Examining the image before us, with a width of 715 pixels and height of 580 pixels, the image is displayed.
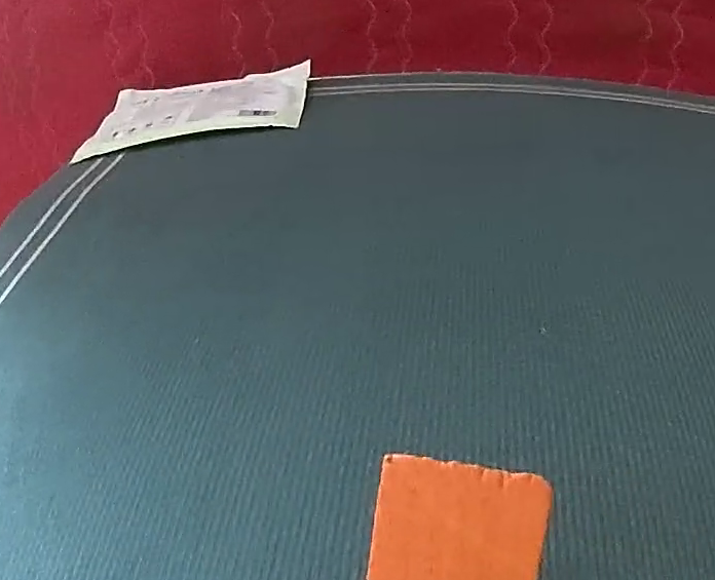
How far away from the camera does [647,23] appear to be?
0.404m

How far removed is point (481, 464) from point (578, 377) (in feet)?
0.146

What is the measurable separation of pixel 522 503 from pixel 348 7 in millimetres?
415

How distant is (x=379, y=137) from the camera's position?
1.091 ft

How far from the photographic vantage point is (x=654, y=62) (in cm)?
41.7

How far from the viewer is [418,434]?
16.0cm

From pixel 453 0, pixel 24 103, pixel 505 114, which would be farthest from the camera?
pixel 24 103

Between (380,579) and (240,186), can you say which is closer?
(380,579)

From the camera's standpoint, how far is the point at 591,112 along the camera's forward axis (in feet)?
1.183

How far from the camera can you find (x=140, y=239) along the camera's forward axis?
0.266 metres

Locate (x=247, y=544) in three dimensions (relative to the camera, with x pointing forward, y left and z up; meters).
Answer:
(0.137, 0.027, -0.058)

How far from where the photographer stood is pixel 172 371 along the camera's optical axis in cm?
19.1

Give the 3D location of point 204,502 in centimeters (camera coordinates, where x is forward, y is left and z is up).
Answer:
(14.8, 3.9, -5.1)

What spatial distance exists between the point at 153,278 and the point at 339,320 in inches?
3.24

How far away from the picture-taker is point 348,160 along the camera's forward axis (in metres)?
0.309

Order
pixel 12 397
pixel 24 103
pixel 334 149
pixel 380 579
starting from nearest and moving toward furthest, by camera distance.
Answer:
pixel 380 579 < pixel 12 397 < pixel 334 149 < pixel 24 103

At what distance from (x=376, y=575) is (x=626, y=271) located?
16.3cm

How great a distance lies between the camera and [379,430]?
0.532ft

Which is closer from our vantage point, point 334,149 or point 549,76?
point 334,149

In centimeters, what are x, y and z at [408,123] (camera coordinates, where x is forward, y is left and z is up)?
(34.6, -2.6, 9.4)

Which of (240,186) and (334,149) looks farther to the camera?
(334,149)

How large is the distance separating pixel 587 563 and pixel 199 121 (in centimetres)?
32.9

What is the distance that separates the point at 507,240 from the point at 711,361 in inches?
3.54
